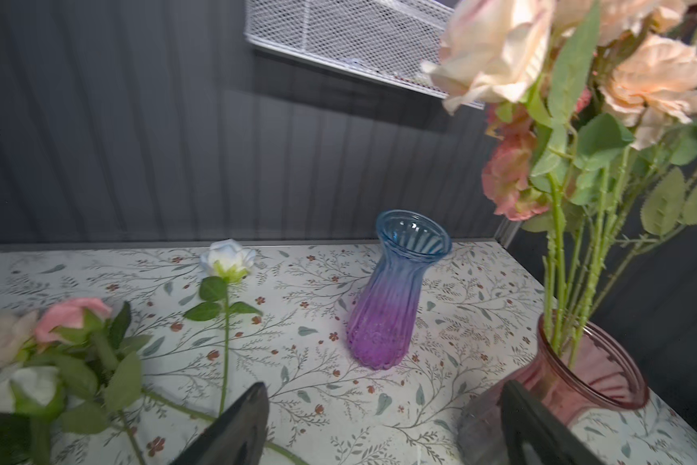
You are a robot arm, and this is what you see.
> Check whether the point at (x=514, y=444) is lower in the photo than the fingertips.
Yes.
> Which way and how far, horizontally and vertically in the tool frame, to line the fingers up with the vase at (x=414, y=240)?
You'd move 4.8 cm right and 8.4 cm down.
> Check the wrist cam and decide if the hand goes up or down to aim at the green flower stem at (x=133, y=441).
The gripper should go down.
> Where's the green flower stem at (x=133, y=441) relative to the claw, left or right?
My answer: left.
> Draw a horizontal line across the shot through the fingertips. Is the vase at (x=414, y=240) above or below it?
In the shot, the vase at (x=414, y=240) is above the fingertips.
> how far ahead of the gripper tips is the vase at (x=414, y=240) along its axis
It's 28.5 cm.
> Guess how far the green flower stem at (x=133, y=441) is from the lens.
About 28.9 cm.
